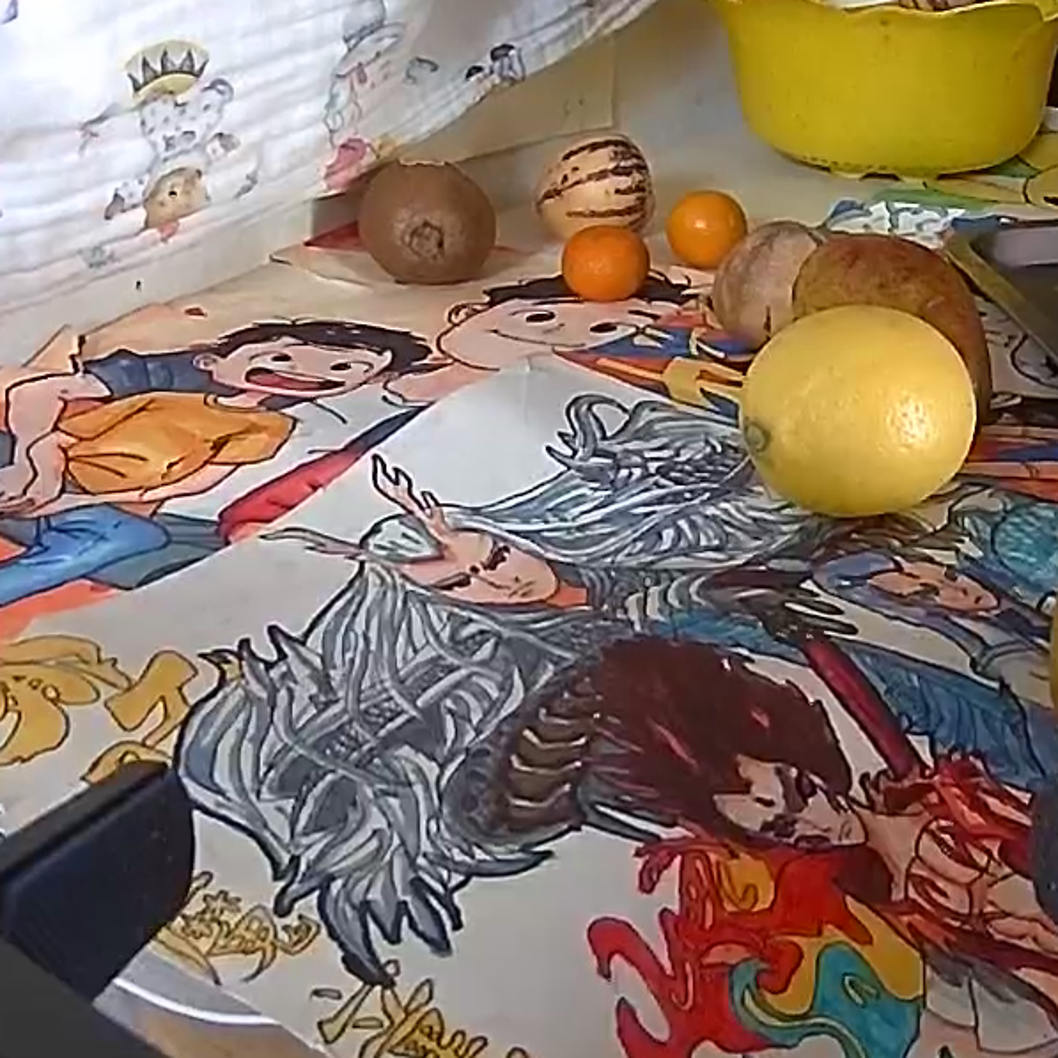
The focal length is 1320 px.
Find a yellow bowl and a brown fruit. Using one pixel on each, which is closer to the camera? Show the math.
Yellow bowl: pixel (920, 93), depth ≈ 62.4 cm
Brown fruit: pixel (862, 270), depth ≈ 38.0 cm
Depths: 38.0 < 62.4
Closer: brown fruit
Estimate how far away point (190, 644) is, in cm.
26.7
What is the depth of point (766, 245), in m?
0.440
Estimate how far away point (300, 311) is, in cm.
48.8
